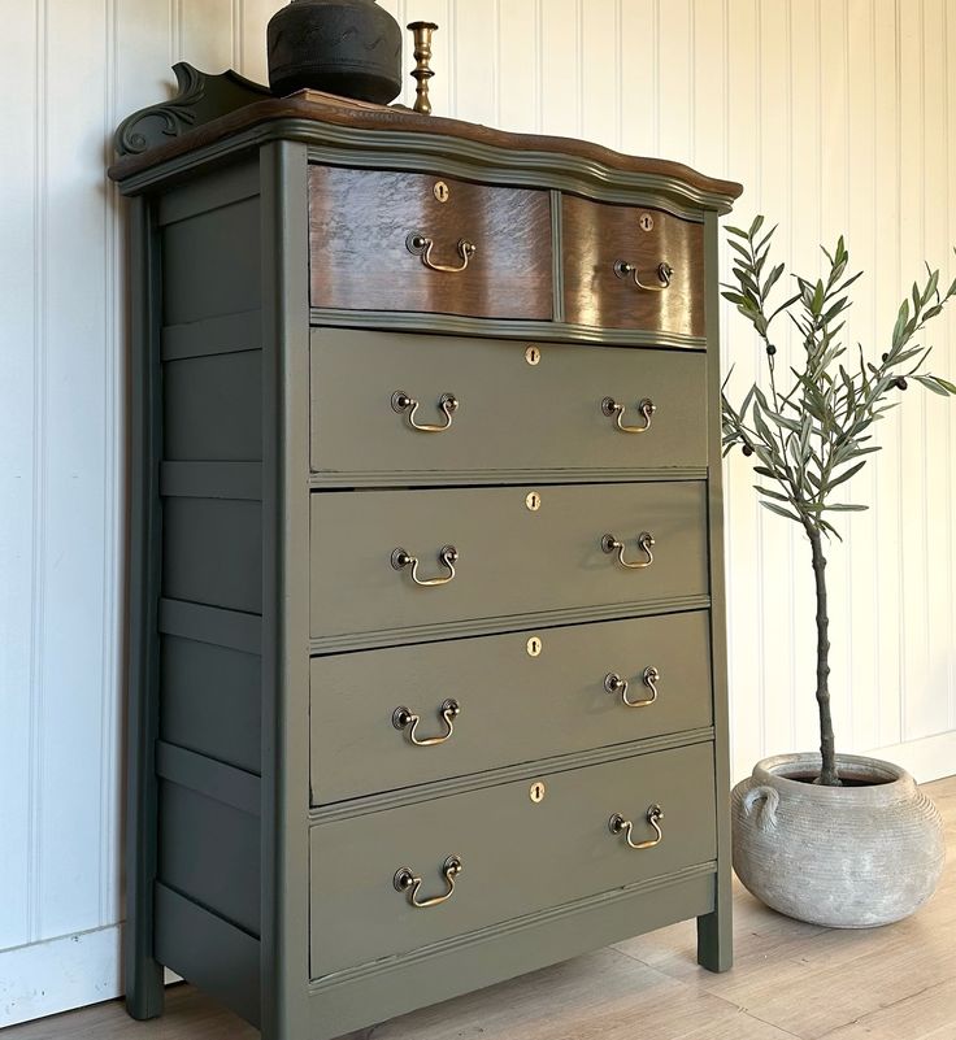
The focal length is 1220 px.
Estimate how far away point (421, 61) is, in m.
2.062
